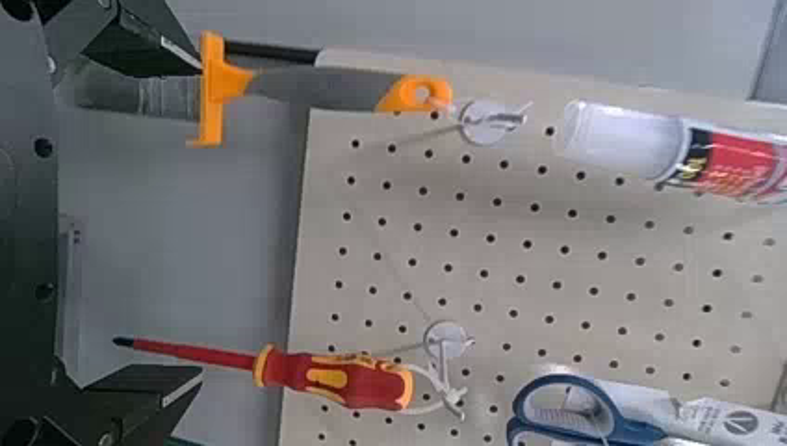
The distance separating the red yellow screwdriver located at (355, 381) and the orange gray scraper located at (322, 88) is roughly 17.0 cm.
